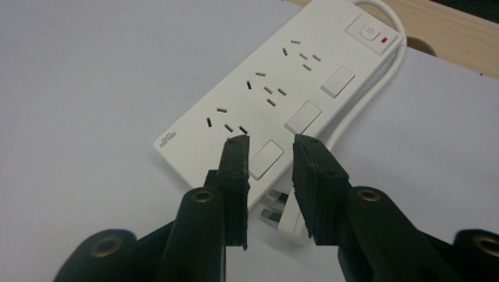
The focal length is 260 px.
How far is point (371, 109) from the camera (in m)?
0.220
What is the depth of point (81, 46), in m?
0.250
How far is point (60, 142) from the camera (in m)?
0.217
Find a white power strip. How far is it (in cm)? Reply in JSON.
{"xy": [278, 99], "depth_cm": 19.8}
